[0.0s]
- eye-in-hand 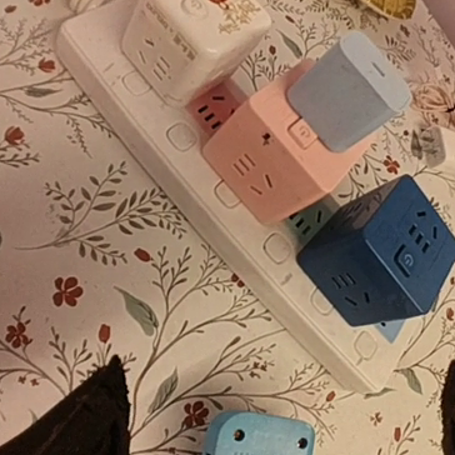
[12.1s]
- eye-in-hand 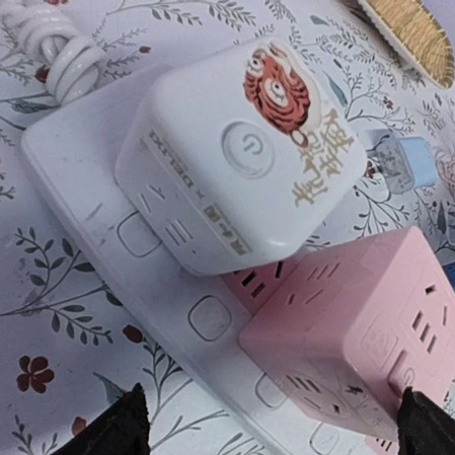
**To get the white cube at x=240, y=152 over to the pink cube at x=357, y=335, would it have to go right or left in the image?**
right

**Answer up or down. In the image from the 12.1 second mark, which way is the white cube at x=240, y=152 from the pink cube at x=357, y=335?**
up

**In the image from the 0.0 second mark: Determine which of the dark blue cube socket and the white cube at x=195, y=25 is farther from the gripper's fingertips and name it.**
the white cube

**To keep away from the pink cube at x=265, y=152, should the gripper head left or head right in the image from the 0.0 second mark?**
right

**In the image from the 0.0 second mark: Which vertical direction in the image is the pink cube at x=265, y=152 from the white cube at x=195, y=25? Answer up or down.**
down

